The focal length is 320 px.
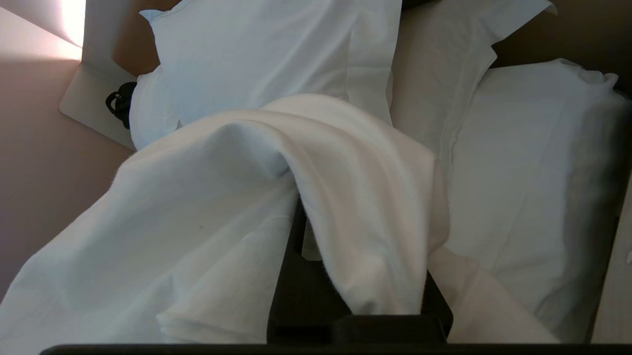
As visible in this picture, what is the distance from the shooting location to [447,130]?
43.2 centimetres

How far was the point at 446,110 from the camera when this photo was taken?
42.7cm

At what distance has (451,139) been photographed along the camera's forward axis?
1.429ft

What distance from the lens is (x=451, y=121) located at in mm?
432

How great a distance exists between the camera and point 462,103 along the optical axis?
0.435 meters

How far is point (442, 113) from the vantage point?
42.6 cm

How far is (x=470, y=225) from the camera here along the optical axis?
403 millimetres

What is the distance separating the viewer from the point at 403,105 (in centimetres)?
40.8
